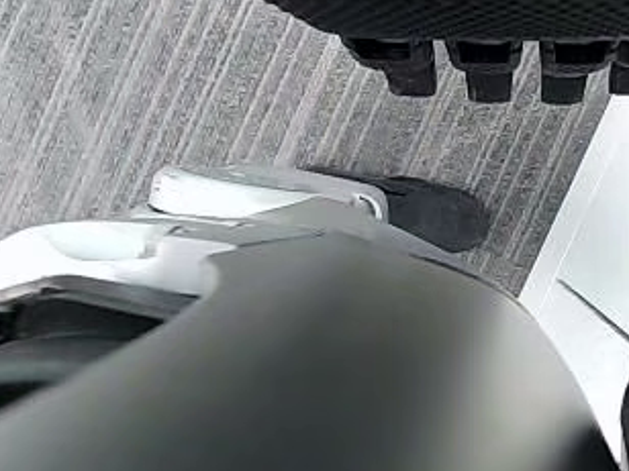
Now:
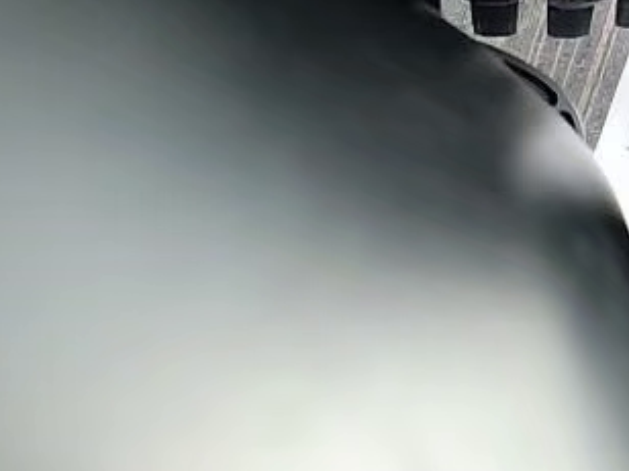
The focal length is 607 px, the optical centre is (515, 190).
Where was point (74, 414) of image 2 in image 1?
out of view
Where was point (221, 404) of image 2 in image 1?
out of view
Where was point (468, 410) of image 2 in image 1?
out of view
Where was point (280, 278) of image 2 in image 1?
out of view
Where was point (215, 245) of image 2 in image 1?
out of view
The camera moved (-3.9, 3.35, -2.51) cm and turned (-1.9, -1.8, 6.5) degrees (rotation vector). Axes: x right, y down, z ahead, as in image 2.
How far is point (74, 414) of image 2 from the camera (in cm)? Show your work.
Same point in image 1: out of view, so can't triangulate
Estimated depth ≈ 3.9 cm
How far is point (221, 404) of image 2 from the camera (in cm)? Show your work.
Same point in image 1: out of view, so can't triangulate
Estimated depth ≈ 4.2 cm
